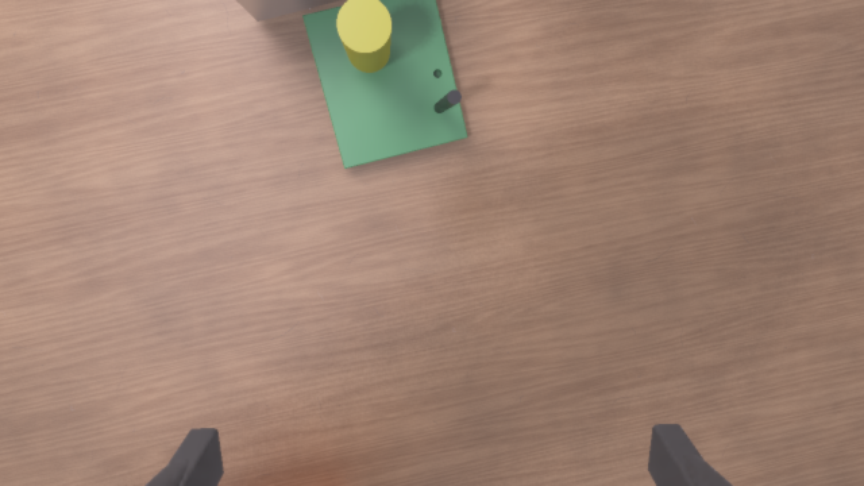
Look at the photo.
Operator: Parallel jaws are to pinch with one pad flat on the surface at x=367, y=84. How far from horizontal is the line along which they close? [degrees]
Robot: 90
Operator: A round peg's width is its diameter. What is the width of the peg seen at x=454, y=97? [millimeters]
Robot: 5
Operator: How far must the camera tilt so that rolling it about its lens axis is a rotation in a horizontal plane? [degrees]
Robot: 11
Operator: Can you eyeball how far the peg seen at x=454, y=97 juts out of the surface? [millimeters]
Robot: 61
